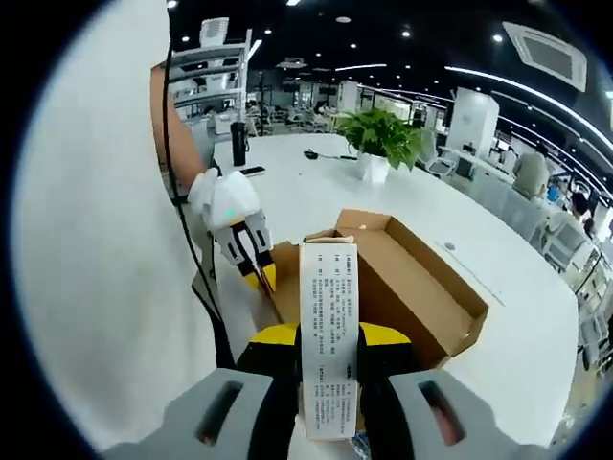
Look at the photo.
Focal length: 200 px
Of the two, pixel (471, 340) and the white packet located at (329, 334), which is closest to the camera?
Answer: The white packet located at (329, 334)
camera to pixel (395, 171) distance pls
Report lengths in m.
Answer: About 1.031 metres
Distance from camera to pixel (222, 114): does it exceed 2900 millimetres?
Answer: No
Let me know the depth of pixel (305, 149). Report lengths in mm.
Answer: About 1215 millimetres
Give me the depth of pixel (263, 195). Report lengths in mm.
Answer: About 656 millimetres
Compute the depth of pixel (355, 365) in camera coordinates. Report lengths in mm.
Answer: About 83 millimetres
